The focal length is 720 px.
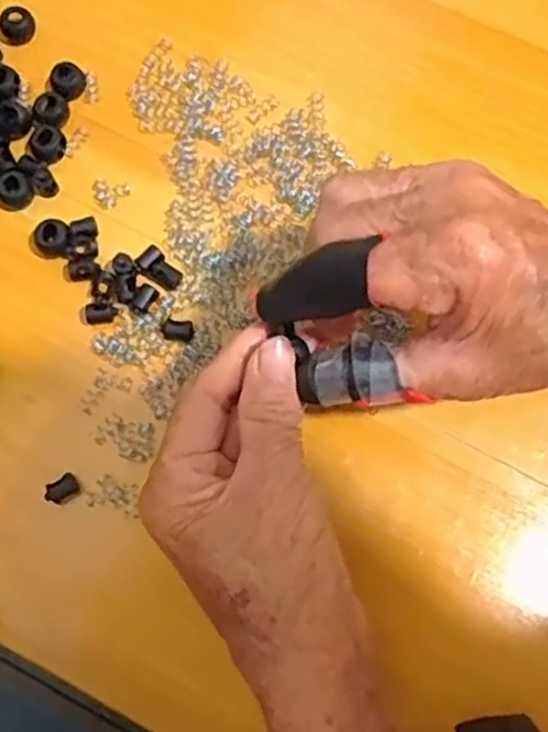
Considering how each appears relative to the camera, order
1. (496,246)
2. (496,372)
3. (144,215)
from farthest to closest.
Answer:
(144,215) → (496,372) → (496,246)

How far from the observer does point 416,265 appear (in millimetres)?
226

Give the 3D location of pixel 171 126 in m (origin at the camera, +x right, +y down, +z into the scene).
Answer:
(-0.052, -0.121, 0.361)

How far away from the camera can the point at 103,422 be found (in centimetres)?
32.5

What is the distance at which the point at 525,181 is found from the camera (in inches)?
14.22

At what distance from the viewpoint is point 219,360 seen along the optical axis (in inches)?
10.72

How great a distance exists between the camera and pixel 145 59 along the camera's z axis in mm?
370

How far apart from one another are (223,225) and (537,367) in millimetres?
167

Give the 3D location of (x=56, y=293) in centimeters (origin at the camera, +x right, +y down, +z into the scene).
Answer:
(-10.5, -3.5, 34.1)

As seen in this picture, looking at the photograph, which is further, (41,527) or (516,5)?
(516,5)

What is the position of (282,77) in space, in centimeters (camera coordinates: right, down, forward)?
(0.4, -14.9, 37.2)

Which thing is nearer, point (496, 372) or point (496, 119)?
point (496, 372)

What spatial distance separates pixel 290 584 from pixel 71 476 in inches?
5.06

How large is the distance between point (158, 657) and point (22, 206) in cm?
22.2

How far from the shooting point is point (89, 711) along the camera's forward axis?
292 millimetres

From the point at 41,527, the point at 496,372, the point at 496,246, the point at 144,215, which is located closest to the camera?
the point at 496,246

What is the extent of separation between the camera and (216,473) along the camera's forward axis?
0.872ft

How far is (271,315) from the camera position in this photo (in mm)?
264

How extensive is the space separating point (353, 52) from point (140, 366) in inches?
7.78

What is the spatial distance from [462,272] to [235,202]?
0.527 ft

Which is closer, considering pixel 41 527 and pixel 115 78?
pixel 41 527

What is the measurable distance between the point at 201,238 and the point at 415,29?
161mm

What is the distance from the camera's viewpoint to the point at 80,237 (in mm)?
341
